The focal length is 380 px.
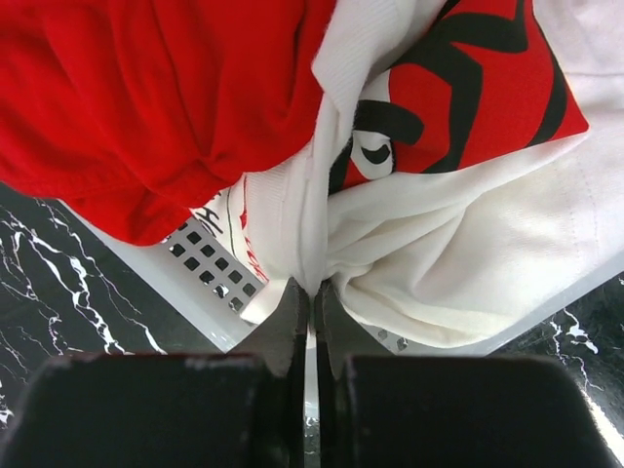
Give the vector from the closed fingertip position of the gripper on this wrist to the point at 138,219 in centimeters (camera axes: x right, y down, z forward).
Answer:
(-7.4, -2.7, 1.3)

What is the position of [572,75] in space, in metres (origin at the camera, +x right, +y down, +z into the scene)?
(0.108, -0.068, 0.158)

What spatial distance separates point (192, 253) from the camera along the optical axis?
0.654 ft

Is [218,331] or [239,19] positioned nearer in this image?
[239,19]

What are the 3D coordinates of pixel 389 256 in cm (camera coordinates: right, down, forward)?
(3.0, 0.8, 15.7)

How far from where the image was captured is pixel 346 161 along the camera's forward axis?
123 mm

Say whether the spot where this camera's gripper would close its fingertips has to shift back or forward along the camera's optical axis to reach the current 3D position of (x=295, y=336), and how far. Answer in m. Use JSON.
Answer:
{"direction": "back", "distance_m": 0.060}

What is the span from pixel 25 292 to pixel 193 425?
0.431 m

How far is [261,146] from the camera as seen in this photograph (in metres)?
0.119

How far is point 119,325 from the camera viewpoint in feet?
1.153

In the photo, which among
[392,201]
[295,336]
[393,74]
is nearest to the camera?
[295,336]

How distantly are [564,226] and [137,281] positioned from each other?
31.2 centimetres

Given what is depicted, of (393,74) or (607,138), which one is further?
(607,138)

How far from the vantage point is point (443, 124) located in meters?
0.118

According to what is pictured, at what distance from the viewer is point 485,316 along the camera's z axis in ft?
0.556

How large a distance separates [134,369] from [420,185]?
0.394 ft

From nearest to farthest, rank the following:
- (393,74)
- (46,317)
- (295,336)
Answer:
(295,336) < (393,74) < (46,317)

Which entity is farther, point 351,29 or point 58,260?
point 58,260

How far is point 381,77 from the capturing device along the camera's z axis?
0.113 meters

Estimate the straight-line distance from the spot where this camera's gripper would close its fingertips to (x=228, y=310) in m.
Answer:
0.065

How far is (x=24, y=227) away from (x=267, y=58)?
34.2 cm

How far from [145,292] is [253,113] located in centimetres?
26.7

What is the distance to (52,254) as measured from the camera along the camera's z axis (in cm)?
34.1

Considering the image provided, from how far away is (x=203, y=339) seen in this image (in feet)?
1.098

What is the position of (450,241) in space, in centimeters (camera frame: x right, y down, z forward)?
(6.0, 0.1, 16.8)

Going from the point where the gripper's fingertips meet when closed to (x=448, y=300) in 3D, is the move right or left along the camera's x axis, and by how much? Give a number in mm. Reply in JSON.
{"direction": "right", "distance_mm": 59}

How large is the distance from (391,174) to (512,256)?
0.254 ft
